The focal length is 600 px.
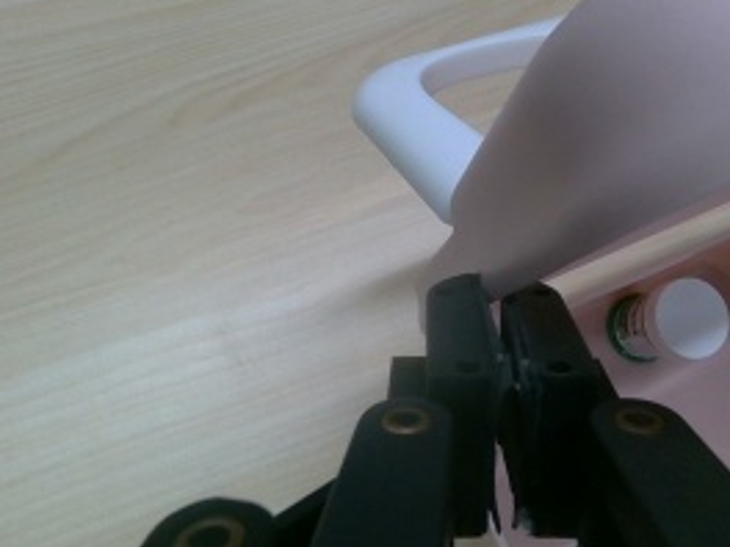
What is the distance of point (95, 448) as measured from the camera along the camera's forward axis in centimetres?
31.1

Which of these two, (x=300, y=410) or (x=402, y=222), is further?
(x=402, y=222)

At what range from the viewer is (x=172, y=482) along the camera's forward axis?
0.309 m

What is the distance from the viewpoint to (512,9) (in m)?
0.373

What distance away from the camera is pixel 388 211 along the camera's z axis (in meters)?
0.343

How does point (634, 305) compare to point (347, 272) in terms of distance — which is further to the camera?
point (347, 272)

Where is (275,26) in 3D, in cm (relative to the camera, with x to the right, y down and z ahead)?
(-5.2, -14.6, 36.4)

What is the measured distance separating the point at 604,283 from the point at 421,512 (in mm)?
307

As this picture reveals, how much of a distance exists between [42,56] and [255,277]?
0.563 ft

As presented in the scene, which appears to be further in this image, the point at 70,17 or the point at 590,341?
the point at 70,17

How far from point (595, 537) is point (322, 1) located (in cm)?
36.1

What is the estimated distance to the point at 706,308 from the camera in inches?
10.86

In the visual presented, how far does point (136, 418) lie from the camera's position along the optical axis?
1.033 ft

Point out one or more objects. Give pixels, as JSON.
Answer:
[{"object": "white handle", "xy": [432, 109]}]

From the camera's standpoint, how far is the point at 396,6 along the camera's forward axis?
37.0 centimetres

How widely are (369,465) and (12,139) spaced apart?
1.142ft

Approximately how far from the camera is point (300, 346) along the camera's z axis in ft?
1.067

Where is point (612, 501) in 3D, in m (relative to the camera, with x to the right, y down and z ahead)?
(0.027, 0.025, 0.063)
